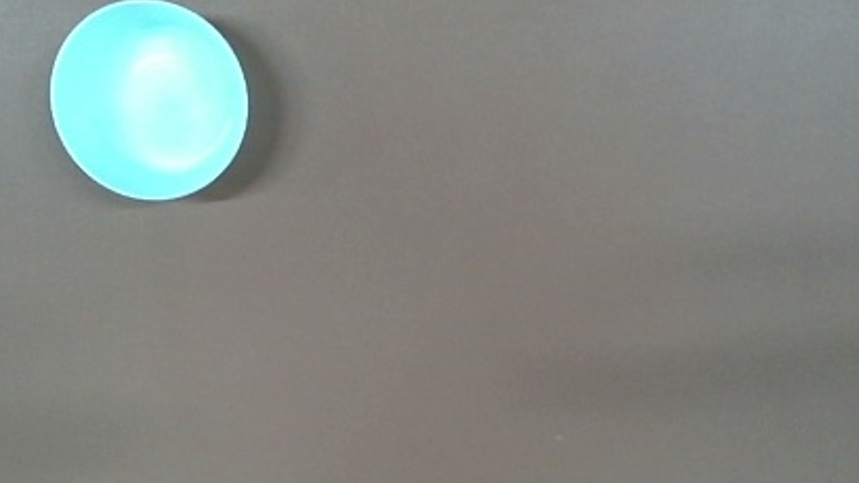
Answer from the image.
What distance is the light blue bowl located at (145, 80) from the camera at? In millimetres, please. about 526mm
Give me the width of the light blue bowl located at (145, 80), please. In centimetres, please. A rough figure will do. about 12cm
